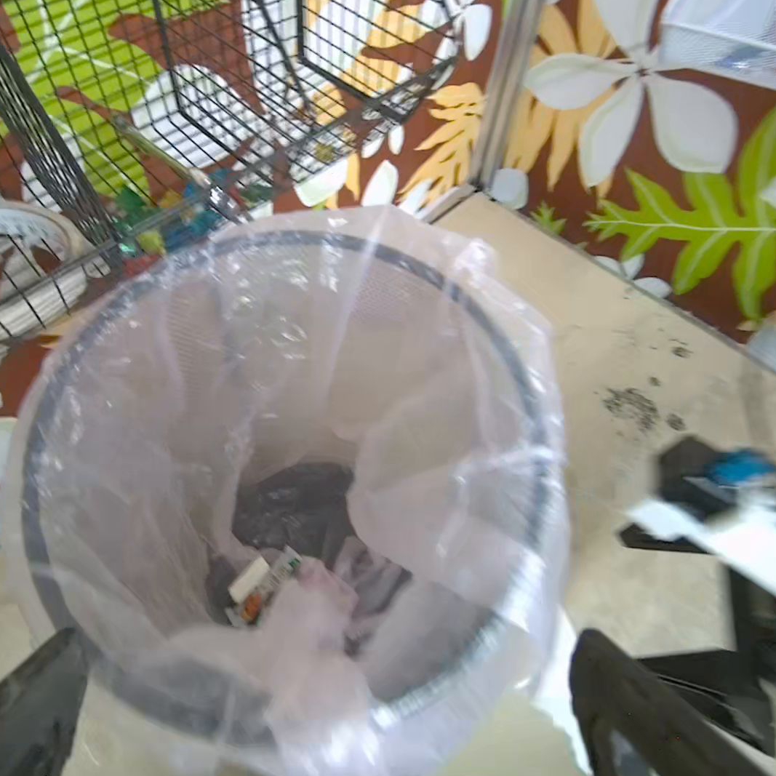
- Is the plastic-lined trash bin at x=525, y=375 within 5 cm of the gripper's line of approach? (yes/no)
- no
